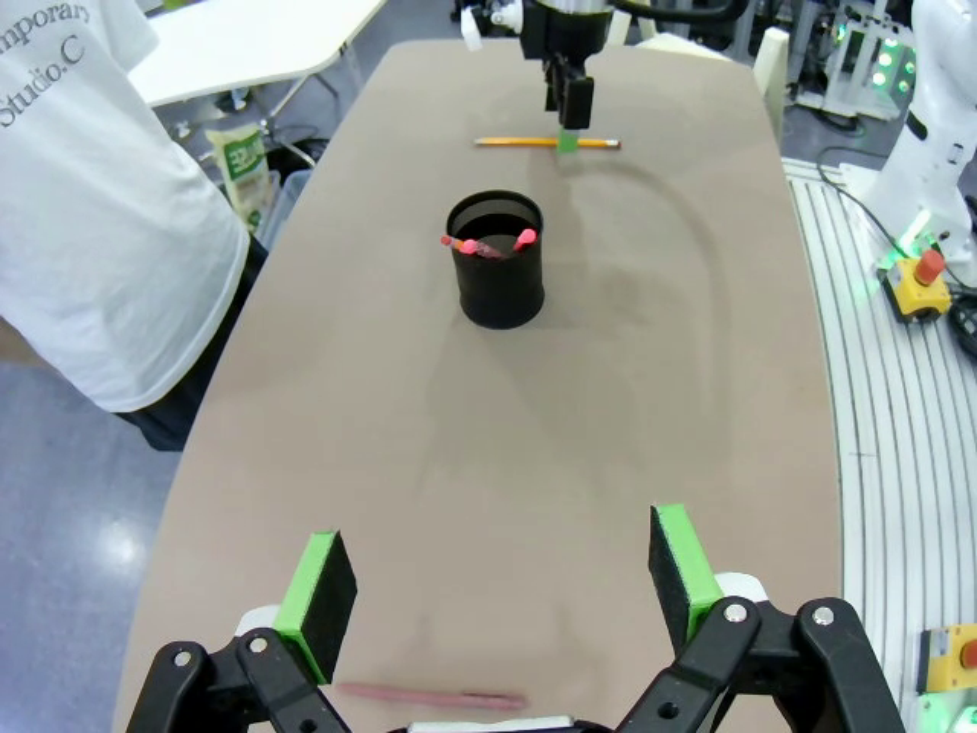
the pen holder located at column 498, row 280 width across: 7.3cm
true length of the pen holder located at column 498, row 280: 12.7cm
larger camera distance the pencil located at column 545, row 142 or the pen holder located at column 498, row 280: the pencil
